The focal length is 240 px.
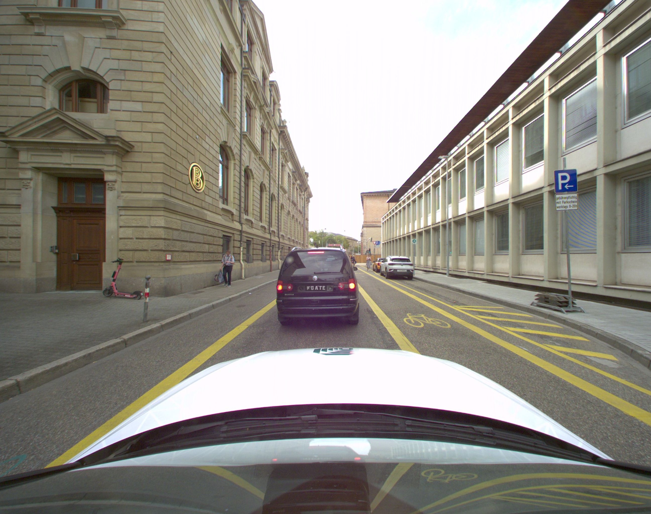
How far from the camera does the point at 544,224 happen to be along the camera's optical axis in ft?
31.9

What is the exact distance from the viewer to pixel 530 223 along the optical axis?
1125cm

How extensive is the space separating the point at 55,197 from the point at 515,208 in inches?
729

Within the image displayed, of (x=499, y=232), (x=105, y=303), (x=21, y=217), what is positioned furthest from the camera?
(x=499, y=232)

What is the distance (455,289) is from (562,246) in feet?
13.6

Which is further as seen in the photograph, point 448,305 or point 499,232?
point 499,232

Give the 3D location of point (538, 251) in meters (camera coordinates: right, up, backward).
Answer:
(8.92, 0.19, -10.43)

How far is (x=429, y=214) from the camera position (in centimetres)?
2264

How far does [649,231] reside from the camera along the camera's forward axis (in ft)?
22.2

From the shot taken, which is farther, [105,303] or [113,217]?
[113,217]

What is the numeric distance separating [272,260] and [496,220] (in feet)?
61.2

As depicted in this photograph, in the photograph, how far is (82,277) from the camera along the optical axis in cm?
864

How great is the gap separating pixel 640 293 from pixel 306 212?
4630cm

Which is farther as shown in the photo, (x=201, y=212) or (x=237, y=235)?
(x=237, y=235)

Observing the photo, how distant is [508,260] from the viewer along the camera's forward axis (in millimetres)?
12193

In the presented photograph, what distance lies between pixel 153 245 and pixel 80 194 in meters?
3.38

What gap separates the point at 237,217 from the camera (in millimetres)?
14854

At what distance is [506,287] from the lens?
36.0 ft

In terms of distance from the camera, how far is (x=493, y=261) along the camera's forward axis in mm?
13397

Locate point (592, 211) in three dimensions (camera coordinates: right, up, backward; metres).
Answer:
(8.93, 1.49, -8.31)

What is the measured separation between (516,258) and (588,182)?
13.4 ft

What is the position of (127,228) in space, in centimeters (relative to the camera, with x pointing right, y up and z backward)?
(-685, 90, -823)

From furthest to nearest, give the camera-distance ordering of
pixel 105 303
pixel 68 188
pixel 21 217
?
pixel 68 188, pixel 21 217, pixel 105 303
